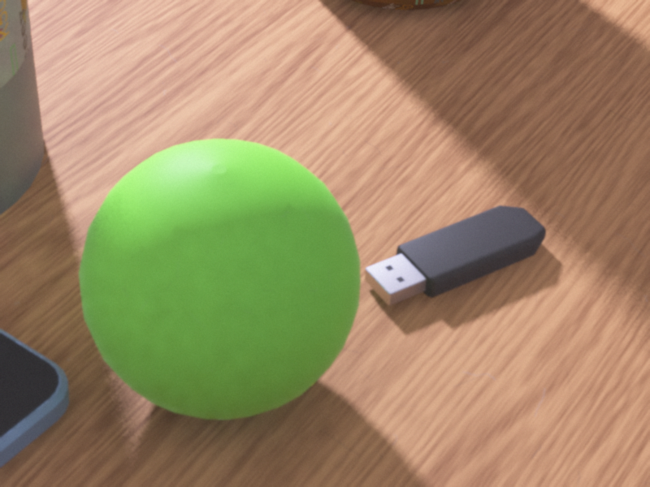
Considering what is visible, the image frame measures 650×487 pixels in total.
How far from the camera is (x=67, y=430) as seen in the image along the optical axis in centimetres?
35.3

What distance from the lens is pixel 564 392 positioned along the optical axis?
14.51 inches

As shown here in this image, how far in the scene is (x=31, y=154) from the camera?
0.419 metres

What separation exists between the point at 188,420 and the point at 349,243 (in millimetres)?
62

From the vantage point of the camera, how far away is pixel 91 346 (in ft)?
1.230

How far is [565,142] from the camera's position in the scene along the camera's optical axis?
448mm

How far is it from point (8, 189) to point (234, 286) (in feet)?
0.402

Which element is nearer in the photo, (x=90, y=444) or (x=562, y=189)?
(x=90, y=444)

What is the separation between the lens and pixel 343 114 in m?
0.454

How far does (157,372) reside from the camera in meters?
0.323

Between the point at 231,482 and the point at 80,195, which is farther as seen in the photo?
the point at 80,195

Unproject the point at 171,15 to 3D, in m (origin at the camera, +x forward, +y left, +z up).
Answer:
(0.493, 0.052, 0.077)

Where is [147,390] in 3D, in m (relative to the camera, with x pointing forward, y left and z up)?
(0.331, 0.040, -0.033)

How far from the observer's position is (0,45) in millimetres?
384

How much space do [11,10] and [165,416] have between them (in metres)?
0.117

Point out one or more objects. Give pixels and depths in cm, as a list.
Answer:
- plug (457, 254): 39.6 cm

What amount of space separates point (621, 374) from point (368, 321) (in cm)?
6.7

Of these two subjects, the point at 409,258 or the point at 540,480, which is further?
the point at 409,258
